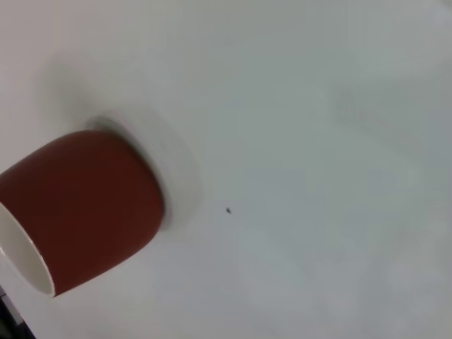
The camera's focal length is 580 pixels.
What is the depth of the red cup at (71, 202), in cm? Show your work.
Real size: about 8.9 cm
Endpoints: (39, 149), (110, 267)
Size in the image = sqrt((110 - 39)^2 + (267 - 149)^2) = 138 px
Depth = focal length * real size / size in the image = 580 * 8.9 / 138 = 37.4 cm
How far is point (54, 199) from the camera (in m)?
0.345
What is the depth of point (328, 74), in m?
0.248
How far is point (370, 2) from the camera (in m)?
0.218
